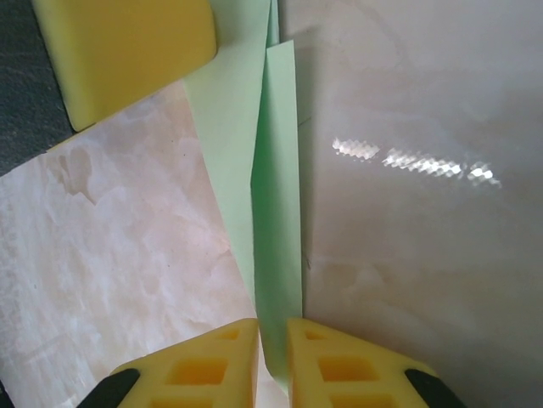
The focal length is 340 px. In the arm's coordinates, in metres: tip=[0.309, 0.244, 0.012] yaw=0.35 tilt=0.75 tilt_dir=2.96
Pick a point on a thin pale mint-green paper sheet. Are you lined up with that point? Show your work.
Thin pale mint-green paper sheet: at (225, 95)
Where the gripper would land, going straight down: (278, 331)
Error right in the image ≈ -0.016 m
Error up in the image ≈ 0.067 m
Image right, in the arm's axes = (cos(yaw), sin(yaw)) = (cos(0.35), sin(0.35)) = (0.939, 0.343)
Image up, in the arm's axes = (-sin(yaw), cos(yaw)) = (-0.343, 0.939)
Move = error right × image right + error up × image up = -0.016 × (0.939, 0.343) + 0.067 × (-0.343, 0.939) = (-0.038, 0.057) m
New position = tip + move = (0.309, 0.244) + (-0.038, 0.057) = (0.271, 0.301) m
Length of the move = √((-0.038)² + 0.057²) = 0.069 m
Lined up (within 0.02 m)? 0.069 ≥ 0.02, so no
